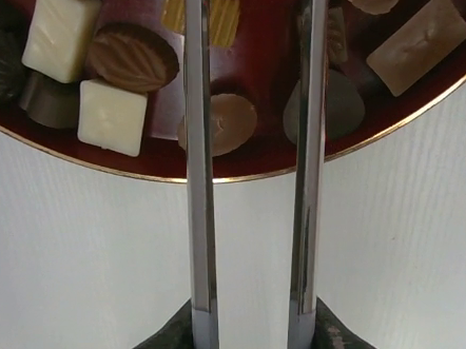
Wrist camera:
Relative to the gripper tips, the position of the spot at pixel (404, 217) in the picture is higher.
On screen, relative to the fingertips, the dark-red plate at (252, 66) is higher.
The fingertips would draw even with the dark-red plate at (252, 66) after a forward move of 10 cm.
